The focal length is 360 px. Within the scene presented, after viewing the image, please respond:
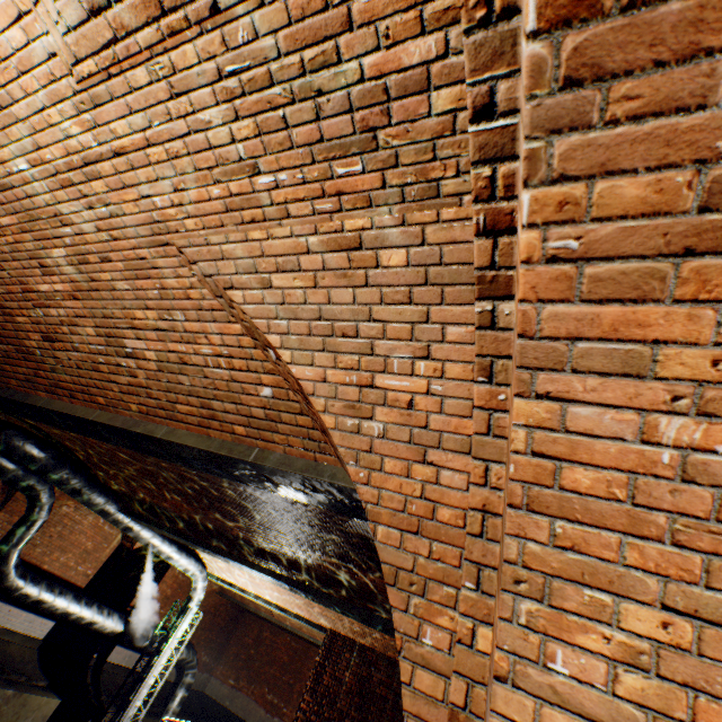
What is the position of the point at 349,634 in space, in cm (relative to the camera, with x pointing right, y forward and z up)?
(-34, 1036, -785)

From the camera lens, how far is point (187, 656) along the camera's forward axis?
14273 millimetres

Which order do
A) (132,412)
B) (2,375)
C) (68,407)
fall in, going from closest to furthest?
(132,412) < (68,407) < (2,375)

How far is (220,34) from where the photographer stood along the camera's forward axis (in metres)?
1.41

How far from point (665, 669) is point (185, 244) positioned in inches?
108

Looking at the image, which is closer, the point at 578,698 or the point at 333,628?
the point at 578,698

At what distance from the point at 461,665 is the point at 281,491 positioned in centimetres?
238

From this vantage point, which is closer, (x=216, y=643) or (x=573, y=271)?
(x=573, y=271)

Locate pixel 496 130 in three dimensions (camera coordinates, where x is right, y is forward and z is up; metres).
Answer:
(0.33, 0.89, 0.57)

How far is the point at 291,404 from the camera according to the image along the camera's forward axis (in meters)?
2.76

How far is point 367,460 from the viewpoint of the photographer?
2.06m

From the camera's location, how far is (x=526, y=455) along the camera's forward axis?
0.97m

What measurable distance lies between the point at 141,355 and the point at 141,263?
1096 mm

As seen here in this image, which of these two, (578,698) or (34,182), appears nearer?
(578,698)

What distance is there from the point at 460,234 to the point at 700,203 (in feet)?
3.24

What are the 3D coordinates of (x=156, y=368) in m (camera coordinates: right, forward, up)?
(-1.90, 3.35, -0.07)

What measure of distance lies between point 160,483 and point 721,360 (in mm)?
8769

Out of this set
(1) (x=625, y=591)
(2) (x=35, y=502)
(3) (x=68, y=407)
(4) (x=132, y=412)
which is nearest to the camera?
(1) (x=625, y=591)

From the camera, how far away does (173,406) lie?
357 centimetres

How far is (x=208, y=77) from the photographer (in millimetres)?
1544

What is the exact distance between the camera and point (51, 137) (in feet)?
6.96

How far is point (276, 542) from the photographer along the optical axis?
671 cm

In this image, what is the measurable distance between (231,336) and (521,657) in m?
2.38
